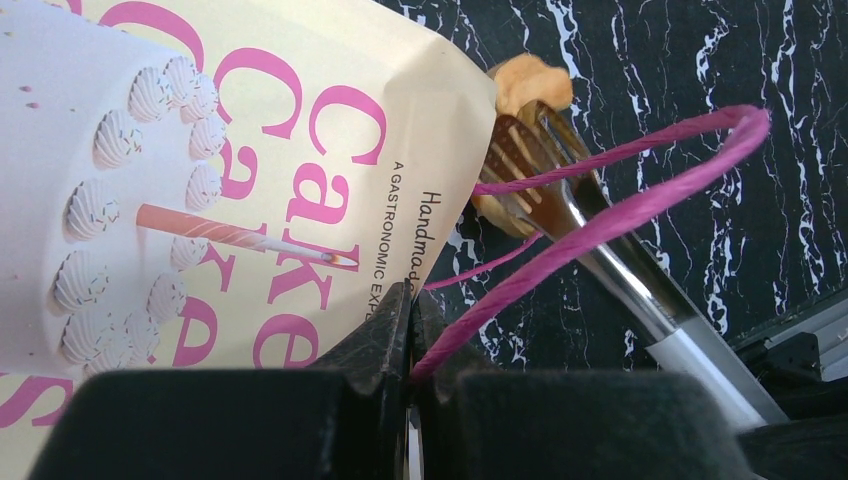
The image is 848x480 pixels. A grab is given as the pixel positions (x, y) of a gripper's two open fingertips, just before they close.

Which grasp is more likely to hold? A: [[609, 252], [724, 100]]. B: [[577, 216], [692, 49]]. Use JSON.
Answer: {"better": "B", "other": "slips"}

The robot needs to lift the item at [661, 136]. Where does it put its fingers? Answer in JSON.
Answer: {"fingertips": [[659, 86], [670, 181]]}

